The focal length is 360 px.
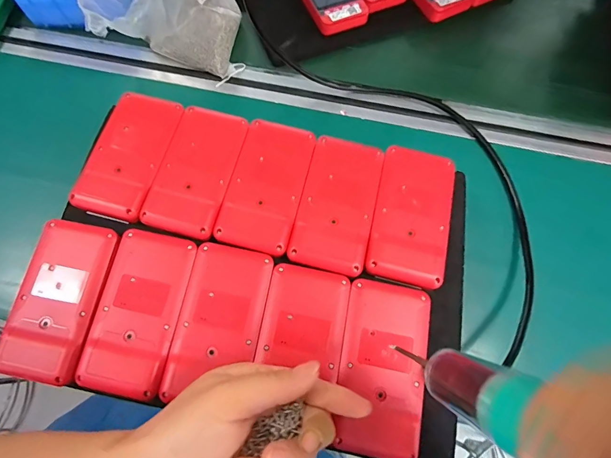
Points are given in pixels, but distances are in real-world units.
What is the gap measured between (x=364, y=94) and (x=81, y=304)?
0.376 m

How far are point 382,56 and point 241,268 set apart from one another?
357 mm

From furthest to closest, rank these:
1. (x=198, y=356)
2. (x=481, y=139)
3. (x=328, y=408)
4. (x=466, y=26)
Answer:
(x=466, y=26), (x=481, y=139), (x=198, y=356), (x=328, y=408)

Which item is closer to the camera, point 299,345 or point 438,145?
point 299,345

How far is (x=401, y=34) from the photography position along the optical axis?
1.586 ft

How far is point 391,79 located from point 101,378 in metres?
0.462

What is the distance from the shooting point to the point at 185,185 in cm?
29.7

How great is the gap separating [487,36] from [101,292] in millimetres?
560

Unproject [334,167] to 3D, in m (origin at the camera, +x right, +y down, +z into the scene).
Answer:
(0.025, -0.054, 0.320)

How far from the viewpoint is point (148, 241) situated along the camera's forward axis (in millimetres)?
282

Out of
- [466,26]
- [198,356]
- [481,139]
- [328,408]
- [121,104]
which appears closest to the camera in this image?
[328,408]

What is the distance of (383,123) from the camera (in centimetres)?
43.6

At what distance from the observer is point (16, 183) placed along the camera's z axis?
627mm

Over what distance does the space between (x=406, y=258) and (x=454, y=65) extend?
1.111 feet

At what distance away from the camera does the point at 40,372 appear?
0.244 metres

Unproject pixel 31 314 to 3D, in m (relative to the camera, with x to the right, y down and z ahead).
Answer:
(-0.207, 0.065, 0.257)

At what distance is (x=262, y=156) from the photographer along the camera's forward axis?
12.47 inches

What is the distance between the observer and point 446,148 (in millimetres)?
432

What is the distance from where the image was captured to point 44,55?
1.411 ft

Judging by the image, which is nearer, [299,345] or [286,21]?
[299,345]

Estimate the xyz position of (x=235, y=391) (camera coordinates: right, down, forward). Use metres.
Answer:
(-0.039, 0.089, 0.194)

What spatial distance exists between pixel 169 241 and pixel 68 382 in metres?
0.124
